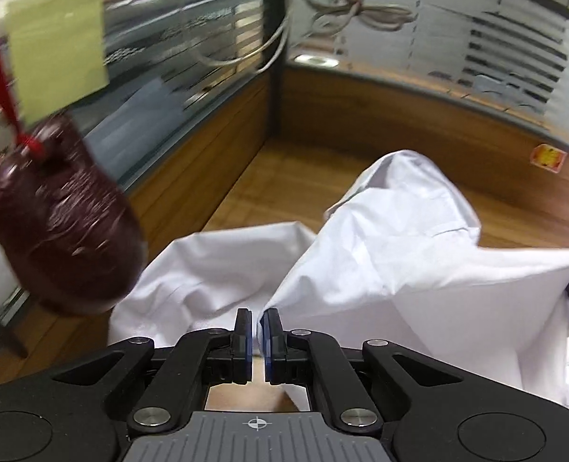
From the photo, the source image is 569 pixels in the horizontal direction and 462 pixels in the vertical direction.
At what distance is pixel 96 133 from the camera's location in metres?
0.198

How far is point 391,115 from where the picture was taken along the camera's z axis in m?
0.464

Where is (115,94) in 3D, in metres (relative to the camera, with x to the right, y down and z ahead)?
(-0.113, -0.092, 0.204)

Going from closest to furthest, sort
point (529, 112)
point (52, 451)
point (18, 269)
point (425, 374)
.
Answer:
point (52, 451), point (425, 374), point (18, 269), point (529, 112)

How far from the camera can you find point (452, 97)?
42.3cm

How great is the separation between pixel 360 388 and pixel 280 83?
0.486 m

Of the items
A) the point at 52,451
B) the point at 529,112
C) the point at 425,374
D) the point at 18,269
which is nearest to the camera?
the point at 52,451

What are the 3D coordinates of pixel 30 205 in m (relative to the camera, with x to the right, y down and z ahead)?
(-0.100, -0.009, 0.112)

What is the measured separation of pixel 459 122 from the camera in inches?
17.23

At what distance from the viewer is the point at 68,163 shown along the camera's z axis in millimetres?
134

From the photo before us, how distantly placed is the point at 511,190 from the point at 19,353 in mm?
616

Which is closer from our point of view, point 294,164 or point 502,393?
point 502,393

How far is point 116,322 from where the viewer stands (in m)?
0.225

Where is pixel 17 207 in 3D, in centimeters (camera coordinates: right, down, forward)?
(-10.3, -0.8, 10.6)

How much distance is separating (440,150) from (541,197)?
0.198 metres

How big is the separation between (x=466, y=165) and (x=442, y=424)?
0.507 metres

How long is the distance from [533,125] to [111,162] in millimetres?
535

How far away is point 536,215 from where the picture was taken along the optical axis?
0.456m

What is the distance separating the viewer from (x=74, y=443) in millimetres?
41

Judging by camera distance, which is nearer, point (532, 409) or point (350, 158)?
point (532, 409)

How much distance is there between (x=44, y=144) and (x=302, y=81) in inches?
16.14

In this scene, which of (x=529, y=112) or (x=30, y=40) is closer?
(x=30, y=40)

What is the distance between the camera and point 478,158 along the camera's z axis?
1.508 ft
